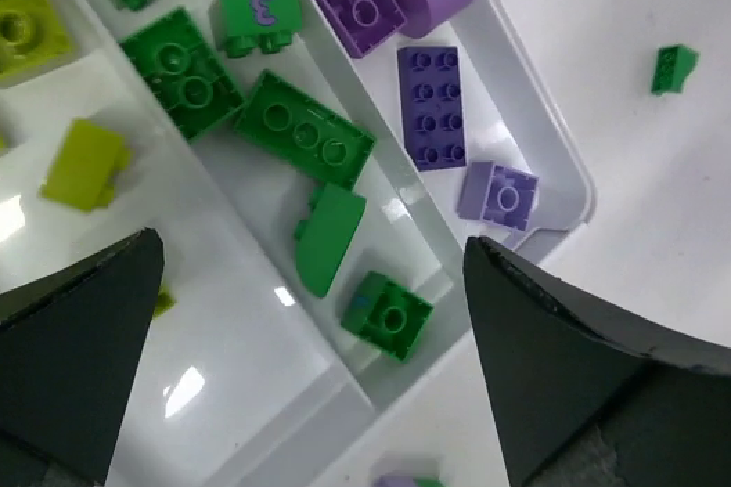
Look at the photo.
The estimate for the length of the yellow-green wedge is 3 centimetres.
To grasp the yellow-green wedge, the gripper must open about 2 centimetres.
Straight-line distance, the yellow-green wedge at pixel (83,165) to the tray at pixel (572,197): 24 centimetres.
Out of the tray and the yellow-green wedge, the one further from the camera is the tray.
